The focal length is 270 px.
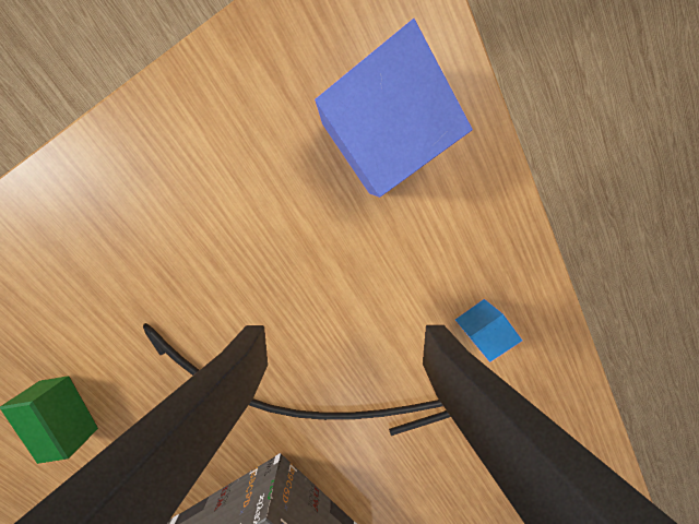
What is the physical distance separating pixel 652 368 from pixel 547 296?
1.903 metres

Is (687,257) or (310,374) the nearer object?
(310,374)

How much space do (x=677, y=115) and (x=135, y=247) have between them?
172.6 centimetres

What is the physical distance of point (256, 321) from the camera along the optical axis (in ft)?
0.597

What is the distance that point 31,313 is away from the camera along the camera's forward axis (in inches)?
6.90

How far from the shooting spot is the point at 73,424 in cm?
18.6

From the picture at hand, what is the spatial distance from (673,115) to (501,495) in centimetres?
156.0

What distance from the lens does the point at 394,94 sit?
10.5cm

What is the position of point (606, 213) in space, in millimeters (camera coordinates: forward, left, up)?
(1122, -1083, 205)

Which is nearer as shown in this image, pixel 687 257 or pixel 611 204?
pixel 611 204

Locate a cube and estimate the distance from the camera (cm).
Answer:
[392,111], 10.7 cm

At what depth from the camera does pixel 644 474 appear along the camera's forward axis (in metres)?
1.572

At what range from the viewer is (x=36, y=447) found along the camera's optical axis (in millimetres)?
174

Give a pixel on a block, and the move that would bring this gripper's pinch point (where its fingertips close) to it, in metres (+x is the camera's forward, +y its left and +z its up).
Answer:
(50, 419), offset (0.058, 0.193, -0.066)

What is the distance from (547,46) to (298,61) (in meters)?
1.271

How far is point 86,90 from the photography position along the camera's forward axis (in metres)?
0.939

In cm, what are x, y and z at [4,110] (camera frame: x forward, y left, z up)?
(94.9, 122.7, 53.9)

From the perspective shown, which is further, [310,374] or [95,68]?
[95,68]

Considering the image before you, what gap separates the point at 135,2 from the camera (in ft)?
2.869
